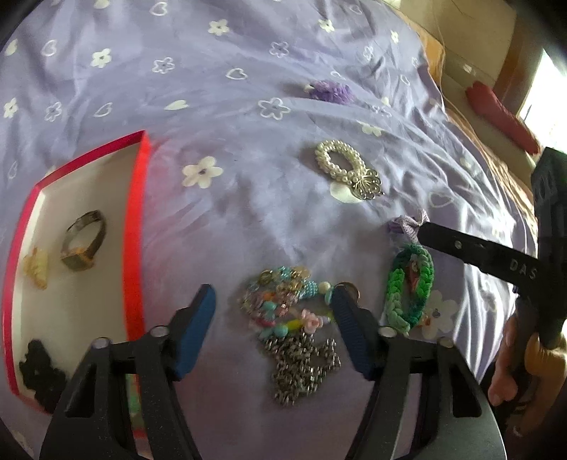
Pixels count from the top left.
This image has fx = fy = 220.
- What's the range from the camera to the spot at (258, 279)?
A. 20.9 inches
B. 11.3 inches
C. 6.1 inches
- C
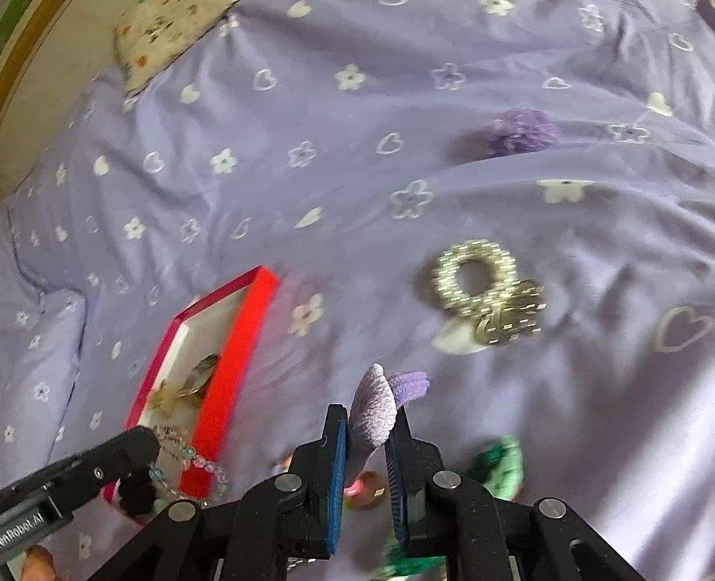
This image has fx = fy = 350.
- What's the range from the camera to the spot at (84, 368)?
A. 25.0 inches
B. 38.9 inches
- A
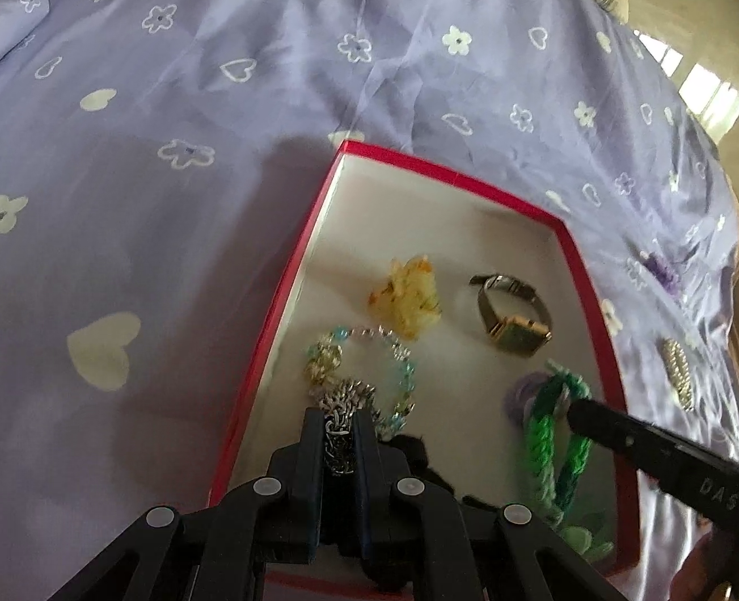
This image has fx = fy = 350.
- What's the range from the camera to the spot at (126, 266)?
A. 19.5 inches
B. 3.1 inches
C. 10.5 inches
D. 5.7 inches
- D
